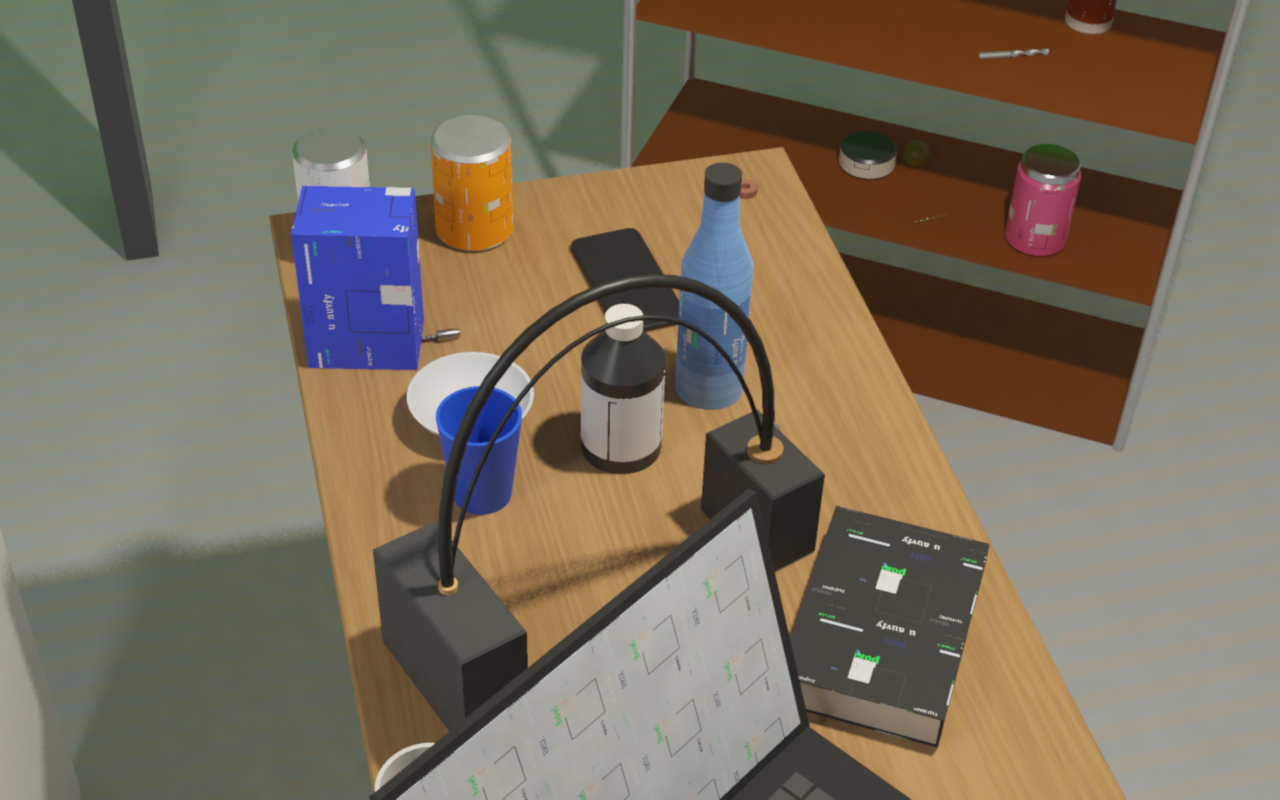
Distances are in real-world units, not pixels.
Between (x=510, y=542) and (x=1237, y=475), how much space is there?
1619 mm

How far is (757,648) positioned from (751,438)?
8.69 inches

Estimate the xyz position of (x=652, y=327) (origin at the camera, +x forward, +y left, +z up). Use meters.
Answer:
(1.698, -0.011, 0.066)

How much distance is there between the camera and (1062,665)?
2.518 metres

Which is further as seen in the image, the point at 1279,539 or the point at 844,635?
the point at 1279,539

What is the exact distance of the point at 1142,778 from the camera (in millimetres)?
2387

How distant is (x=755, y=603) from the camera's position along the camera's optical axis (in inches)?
50.84

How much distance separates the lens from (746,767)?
1.325 m

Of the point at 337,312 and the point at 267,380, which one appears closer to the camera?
the point at 337,312

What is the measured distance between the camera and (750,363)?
1673 millimetres

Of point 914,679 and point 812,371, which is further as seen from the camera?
point 812,371

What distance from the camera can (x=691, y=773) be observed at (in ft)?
4.204

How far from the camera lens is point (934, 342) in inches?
117.36

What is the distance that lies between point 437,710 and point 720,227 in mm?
445

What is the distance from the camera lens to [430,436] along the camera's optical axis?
159.6 centimetres

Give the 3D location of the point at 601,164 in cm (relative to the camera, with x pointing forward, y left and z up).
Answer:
(331.8, 6.8, 41.6)

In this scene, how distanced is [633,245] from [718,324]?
24.4 cm
